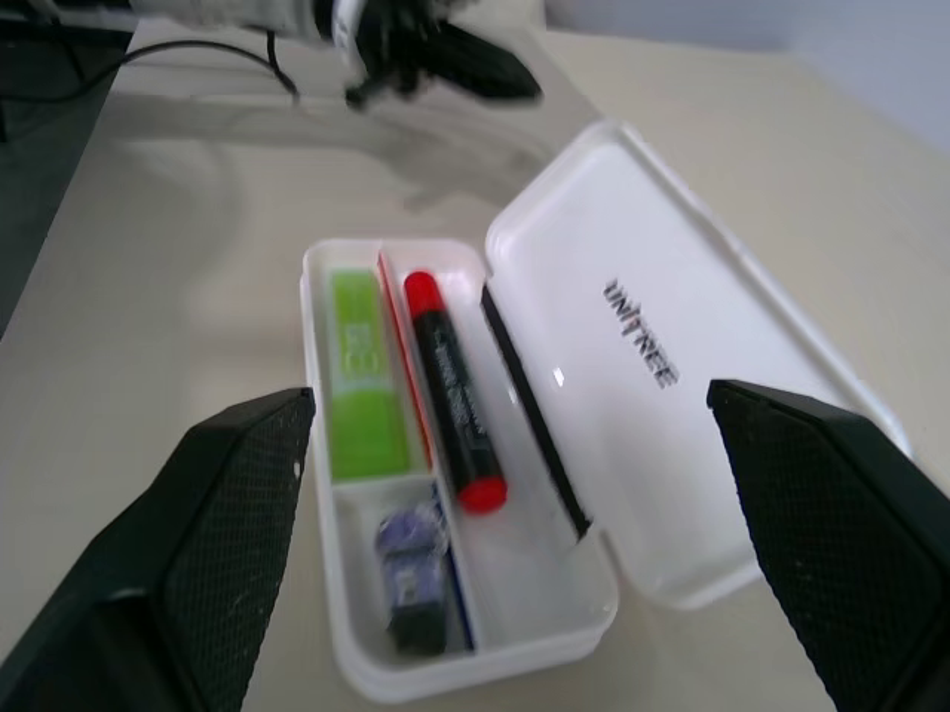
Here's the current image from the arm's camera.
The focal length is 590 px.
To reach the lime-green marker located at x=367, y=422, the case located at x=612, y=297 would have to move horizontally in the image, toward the left.
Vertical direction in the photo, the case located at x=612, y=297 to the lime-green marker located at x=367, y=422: down.
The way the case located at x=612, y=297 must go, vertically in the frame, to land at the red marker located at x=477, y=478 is down.
